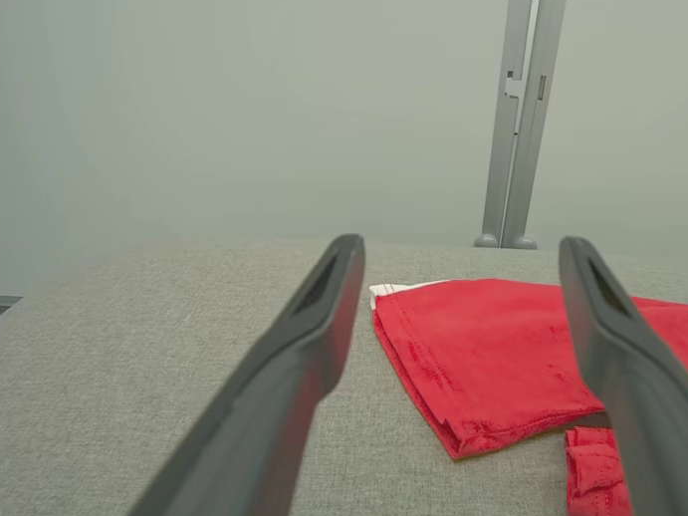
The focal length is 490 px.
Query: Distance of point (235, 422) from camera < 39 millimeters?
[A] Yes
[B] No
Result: B
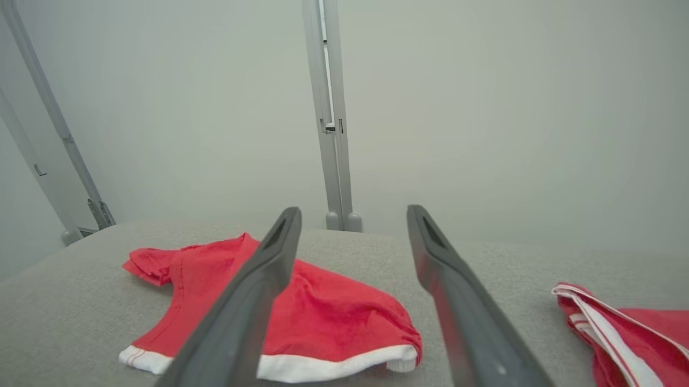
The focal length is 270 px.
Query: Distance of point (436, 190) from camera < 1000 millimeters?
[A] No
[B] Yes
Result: B
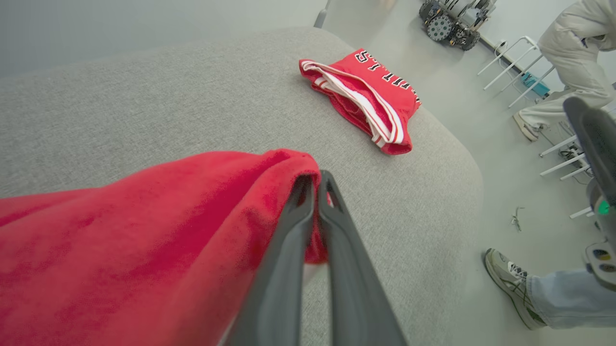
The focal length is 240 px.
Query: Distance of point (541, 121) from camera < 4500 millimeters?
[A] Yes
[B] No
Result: A
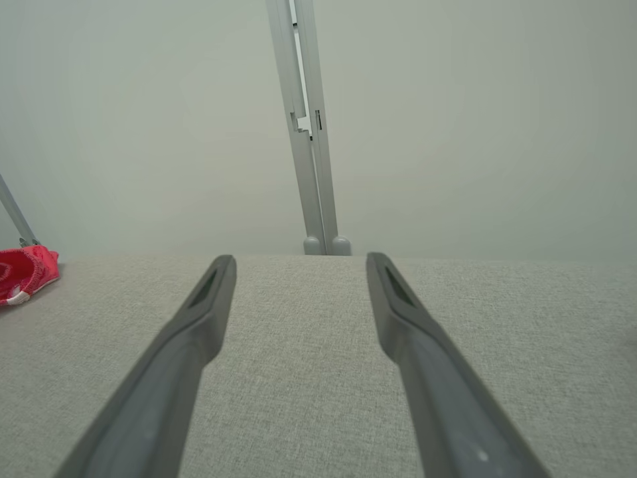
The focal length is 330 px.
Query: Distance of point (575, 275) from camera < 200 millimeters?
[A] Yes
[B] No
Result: B
